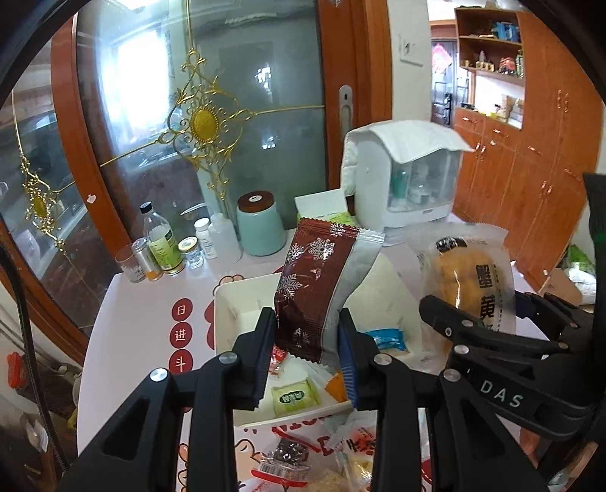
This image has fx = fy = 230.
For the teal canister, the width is 3.9in.
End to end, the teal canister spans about 6.2in.
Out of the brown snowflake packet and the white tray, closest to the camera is the brown snowflake packet.
